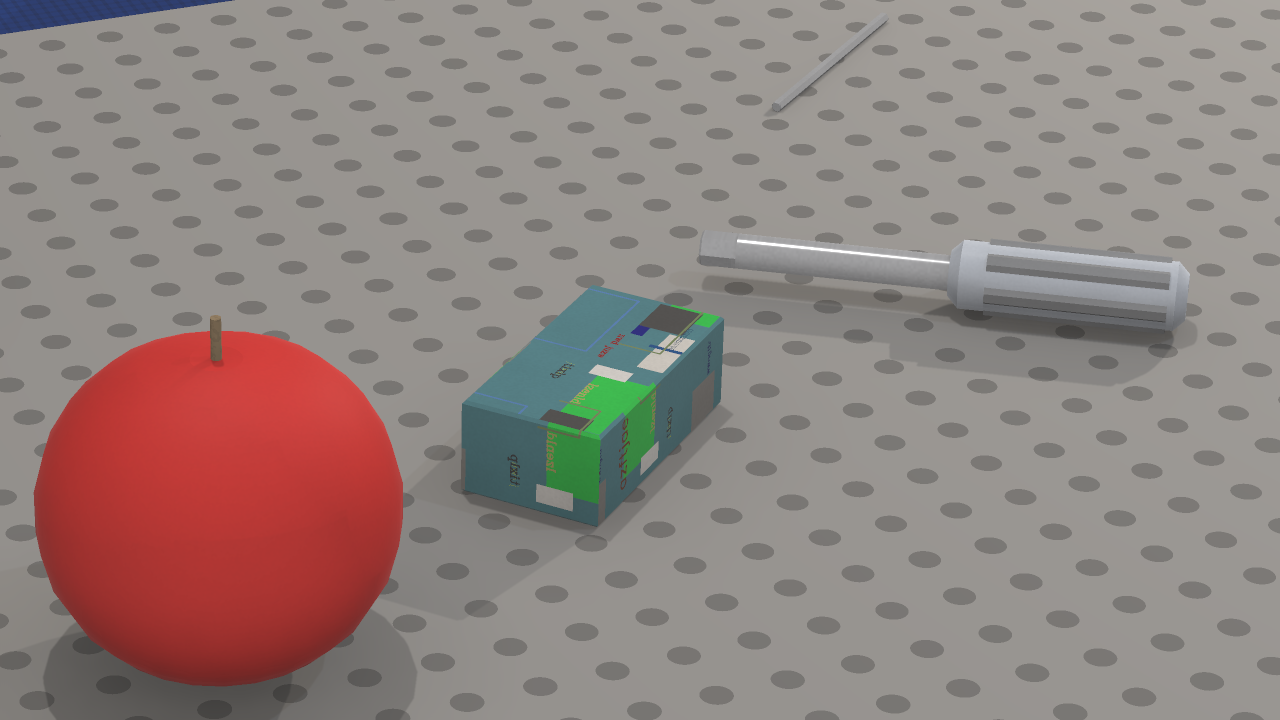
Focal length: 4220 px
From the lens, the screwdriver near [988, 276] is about 111.5 cm away.
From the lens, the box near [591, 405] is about 102.4 cm away.
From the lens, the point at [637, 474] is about 103.8 cm away.
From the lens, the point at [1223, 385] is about 109.6 cm away.
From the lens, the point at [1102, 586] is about 100.6 cm away.
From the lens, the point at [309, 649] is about 93.6 cm away.
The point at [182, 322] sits 111.0 cm from the camera.
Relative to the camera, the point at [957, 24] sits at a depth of 129.4 cm.
